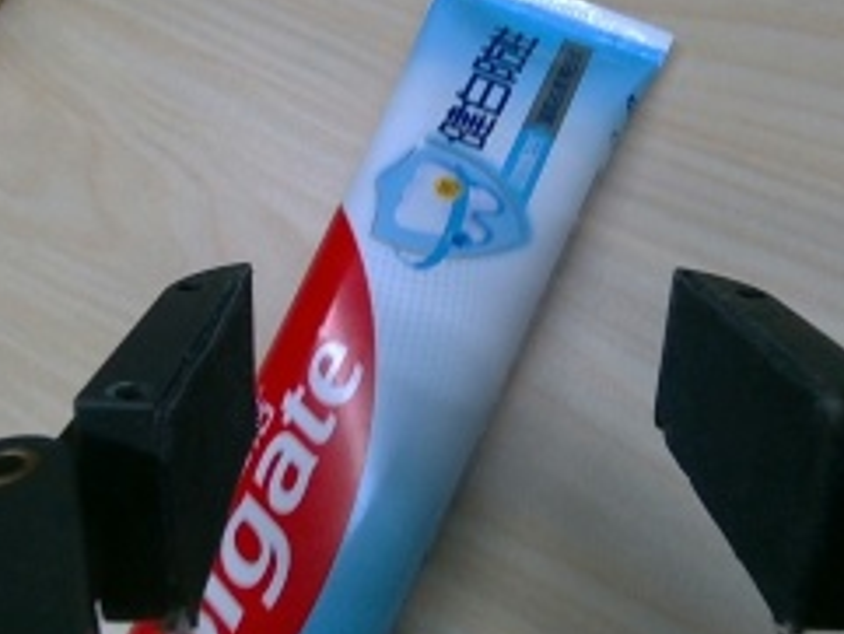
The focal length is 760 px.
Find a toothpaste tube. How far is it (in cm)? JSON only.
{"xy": [530, 68], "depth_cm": 17.2}
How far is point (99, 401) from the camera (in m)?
0.068
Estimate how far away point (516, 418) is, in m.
0.157
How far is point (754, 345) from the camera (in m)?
0.080
